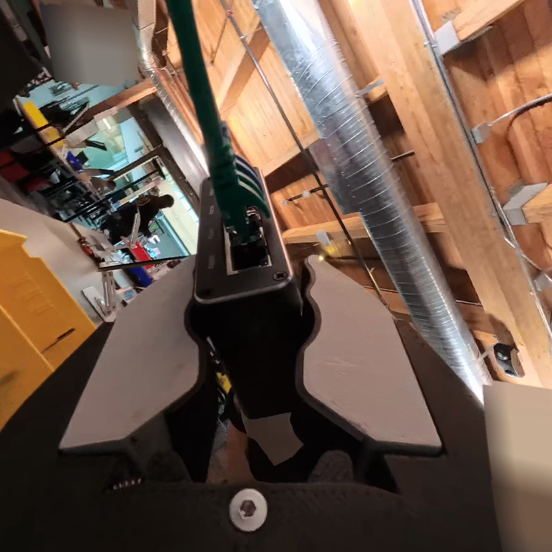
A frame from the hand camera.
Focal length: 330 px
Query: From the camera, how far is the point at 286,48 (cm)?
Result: The camera is 249.0 cm from the point at 286,48.
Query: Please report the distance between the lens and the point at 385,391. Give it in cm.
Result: 7.4 cm.
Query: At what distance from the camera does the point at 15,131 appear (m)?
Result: 3.444 m or so.
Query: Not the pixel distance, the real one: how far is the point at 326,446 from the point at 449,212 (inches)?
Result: Best guess: 111.7 in.
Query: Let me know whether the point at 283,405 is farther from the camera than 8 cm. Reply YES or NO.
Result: YES
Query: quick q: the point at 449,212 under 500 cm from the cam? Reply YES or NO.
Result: YES
